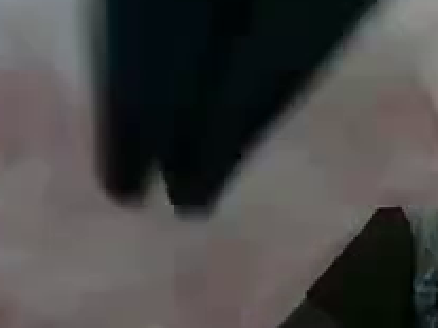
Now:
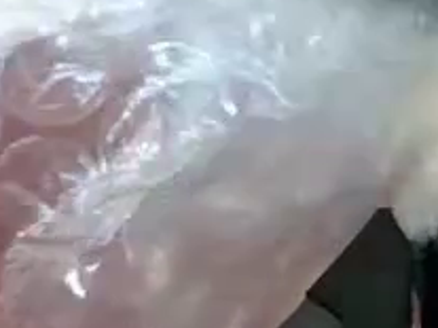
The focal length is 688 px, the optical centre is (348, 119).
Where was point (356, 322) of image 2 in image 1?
on the gripper
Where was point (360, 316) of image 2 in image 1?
on the gripper
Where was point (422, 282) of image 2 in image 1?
on the gripper
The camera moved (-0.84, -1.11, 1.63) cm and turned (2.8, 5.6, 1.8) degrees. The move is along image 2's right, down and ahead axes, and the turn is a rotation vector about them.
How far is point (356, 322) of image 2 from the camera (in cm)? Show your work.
In image 1: it moves with the camera, so can't triangulate
Depth by eye ≈ 6.8 cm
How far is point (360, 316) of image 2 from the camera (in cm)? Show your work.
In image 1: it moves with the camera, so can't triangulate
Depth by eye ≈ 6.9 cm
